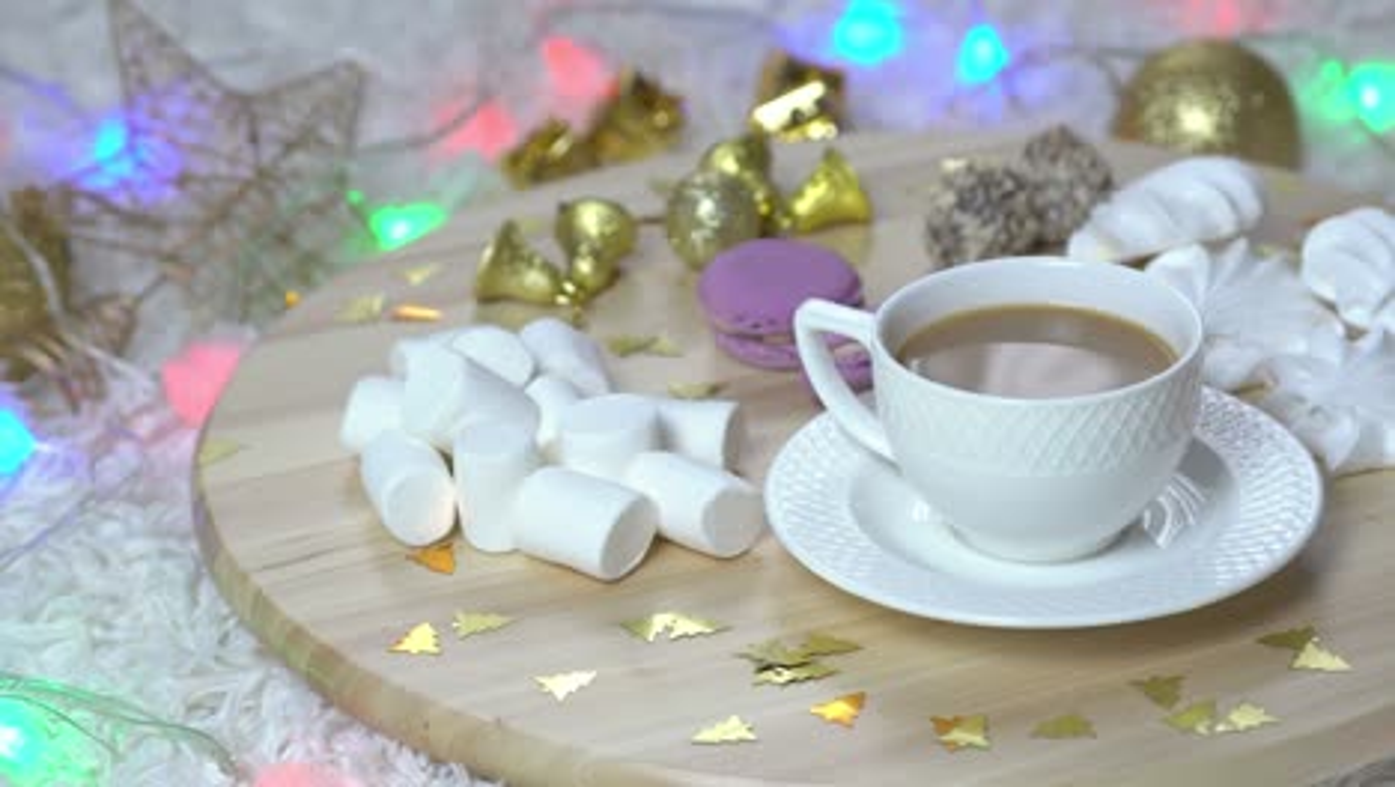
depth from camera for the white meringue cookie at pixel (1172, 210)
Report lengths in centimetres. 103.5
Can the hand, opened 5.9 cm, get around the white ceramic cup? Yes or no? no
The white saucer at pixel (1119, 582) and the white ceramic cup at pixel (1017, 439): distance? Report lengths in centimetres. 4.8
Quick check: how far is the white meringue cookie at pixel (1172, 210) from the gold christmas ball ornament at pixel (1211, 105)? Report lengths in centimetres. 24.3
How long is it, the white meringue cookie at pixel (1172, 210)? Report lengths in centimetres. 6.3
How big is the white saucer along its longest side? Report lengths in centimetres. 14.1
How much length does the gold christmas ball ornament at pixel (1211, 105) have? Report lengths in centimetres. 6.8
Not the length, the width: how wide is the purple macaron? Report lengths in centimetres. 3.9
